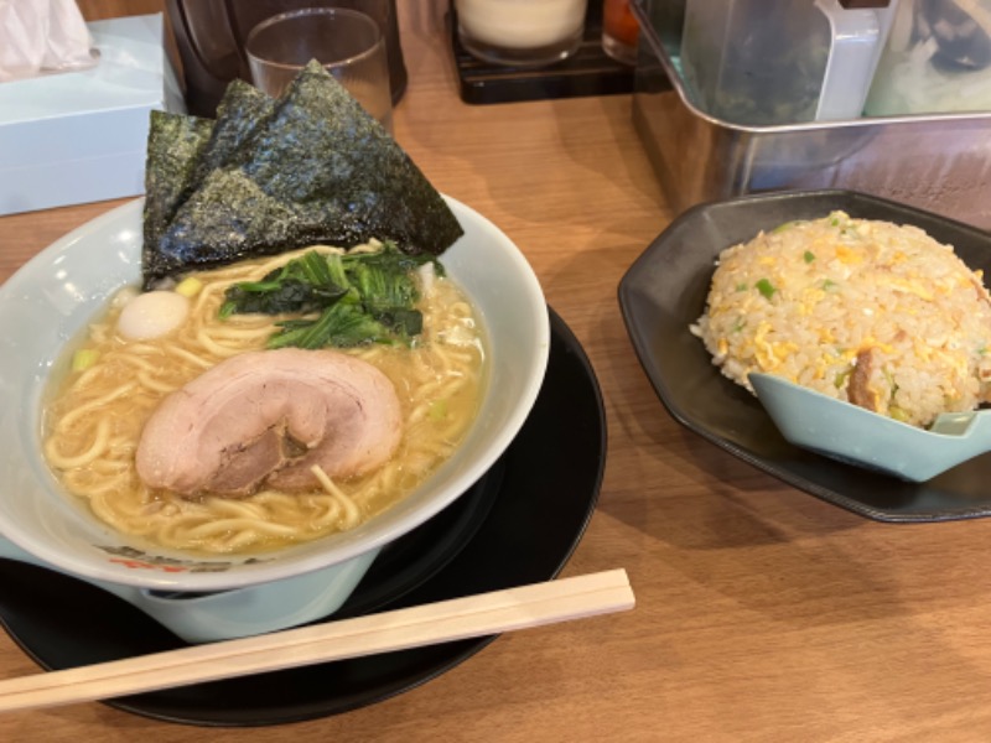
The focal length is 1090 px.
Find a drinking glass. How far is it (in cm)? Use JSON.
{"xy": [328, 48], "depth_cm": 59.2}
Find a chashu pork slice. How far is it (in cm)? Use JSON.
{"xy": [270, 425], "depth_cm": 39.8}
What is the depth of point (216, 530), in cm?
37.5
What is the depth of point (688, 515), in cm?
43.1
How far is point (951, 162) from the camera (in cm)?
51.9
